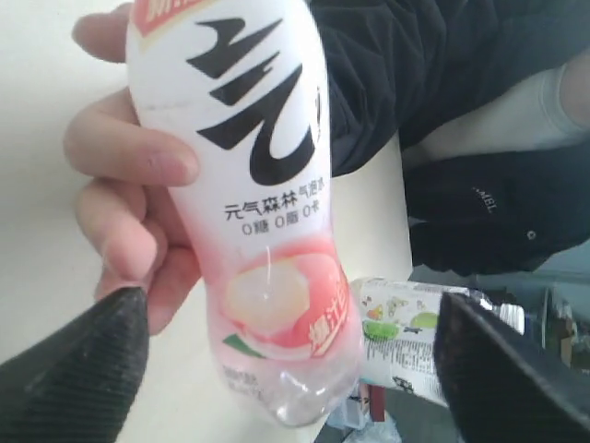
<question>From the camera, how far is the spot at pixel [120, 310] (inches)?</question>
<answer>4 in</answer>
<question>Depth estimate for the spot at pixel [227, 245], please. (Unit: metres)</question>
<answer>0.14 m</answer>
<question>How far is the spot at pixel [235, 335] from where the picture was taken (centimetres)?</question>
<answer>16 cm</answer>
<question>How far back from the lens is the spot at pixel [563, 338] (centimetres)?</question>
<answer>326 cm</answer>
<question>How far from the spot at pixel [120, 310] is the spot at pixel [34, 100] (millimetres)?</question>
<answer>167 mm</answer>
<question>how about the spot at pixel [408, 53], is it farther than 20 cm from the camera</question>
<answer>yes</answer>
